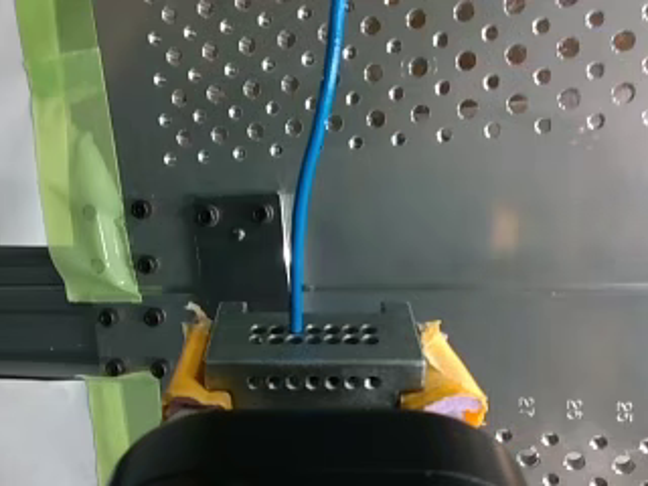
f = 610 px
farther from camera (the surface at (x=561, y=167) vs the dark screwed base plate @ (x=237, y=241)): The dark screwed base plate @ (x=237, y=241).
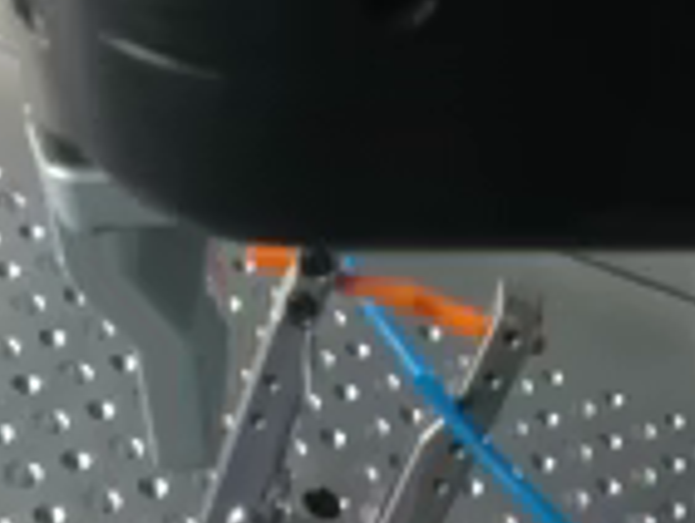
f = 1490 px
farther from camera (the surface at (x=12, y=392) vs the metal fork clip @ (x=416, y=515)): The surface at (x=12, y=392).
